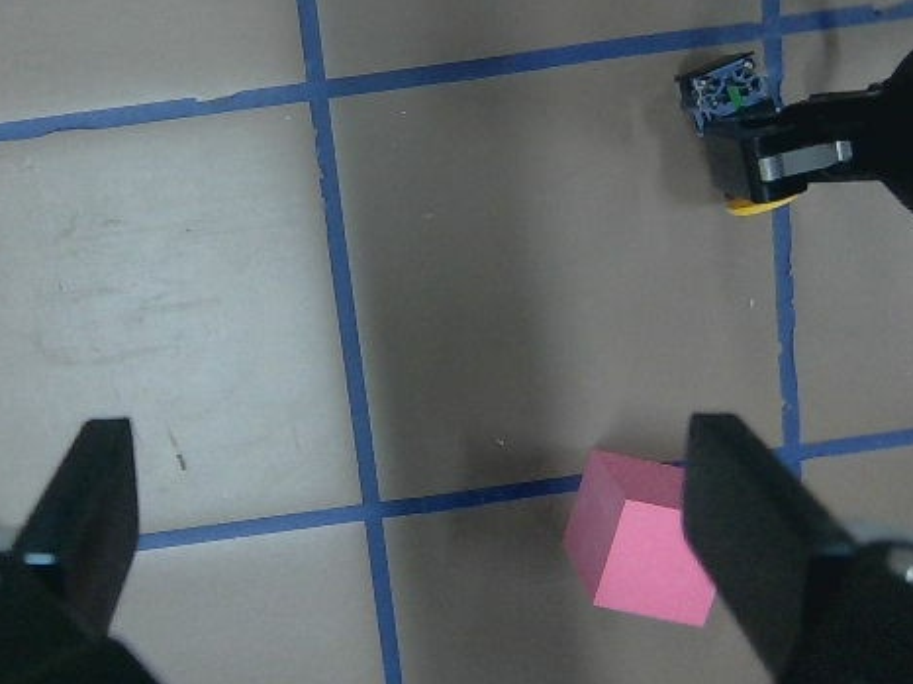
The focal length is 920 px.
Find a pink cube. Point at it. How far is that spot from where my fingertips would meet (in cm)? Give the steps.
Where the fingertips would meet: at (409, 435), depth ≈ 15.9 cm
Pink cube: at (637, 567), depth ≈ 46.1 cm
Forward = object depth - fingertip depth = 46.1 - 15.9 = 30.2 cm
Right of the fingertips ≈ 13.7 cm
Down from the fingertips ≈ 14.0 cm
Straight-line distance = sqrt(forward^2 + right^2 + down^2) = sqrt(30.2^2 + 13.7^2 + 14.0^2) = 36.0 cm
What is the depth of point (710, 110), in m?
0.452
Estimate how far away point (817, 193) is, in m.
0.490
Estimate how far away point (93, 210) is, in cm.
48.2
